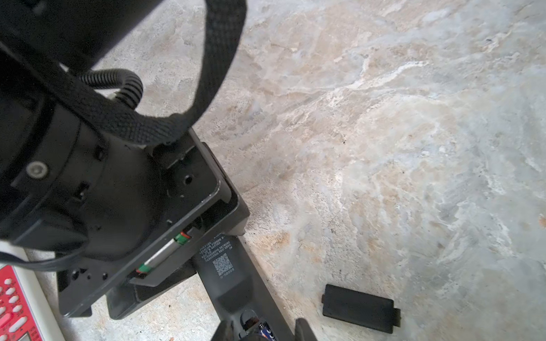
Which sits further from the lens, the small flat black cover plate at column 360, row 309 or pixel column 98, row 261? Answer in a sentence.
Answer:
Between pixel column 98, row 261 and the small flat black cover plate at column 360, row 309, the one lying at greater depth is the small flat black cover plate at column 360, row 309.
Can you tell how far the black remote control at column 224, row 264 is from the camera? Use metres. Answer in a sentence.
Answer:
In camera coordinates, the black remote control at column 224, row 264 has a depth of 0.192 metres.
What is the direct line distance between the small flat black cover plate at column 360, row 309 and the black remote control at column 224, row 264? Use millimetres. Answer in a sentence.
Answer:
Measured point to point, the small flat black cover plate at column 360, row 309 and the black remote control at column 224, row 264 are 116 millimetres apart.
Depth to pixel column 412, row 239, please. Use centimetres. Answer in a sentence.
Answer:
The camera sees pixel column 412, row 239 at a depth of 20.8 centimetres.
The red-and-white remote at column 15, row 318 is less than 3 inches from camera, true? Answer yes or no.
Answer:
no
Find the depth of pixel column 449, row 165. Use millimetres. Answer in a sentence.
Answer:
The z-distance from the camera to pixel column 449, row 165 is 236 millimetres.
